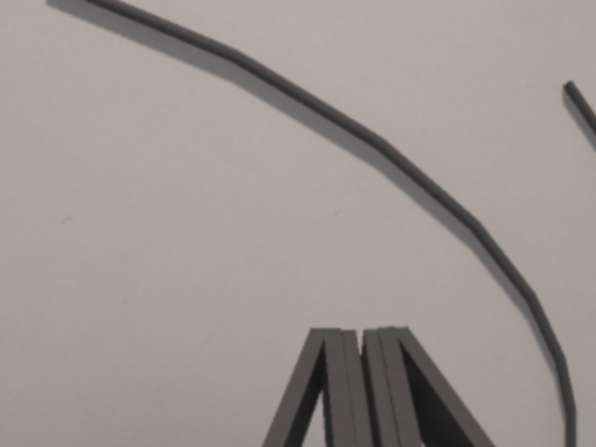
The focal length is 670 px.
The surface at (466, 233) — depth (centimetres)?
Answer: About 21.2 centimetres.
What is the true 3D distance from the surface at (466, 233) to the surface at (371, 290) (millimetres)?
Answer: About 36 millimetres.
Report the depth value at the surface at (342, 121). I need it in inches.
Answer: About 7.9 inches.
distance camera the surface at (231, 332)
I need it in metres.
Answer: About 0.204 metres.
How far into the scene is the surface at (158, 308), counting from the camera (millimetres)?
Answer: About 200 millimetres.
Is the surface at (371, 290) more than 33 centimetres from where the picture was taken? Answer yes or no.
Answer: No.
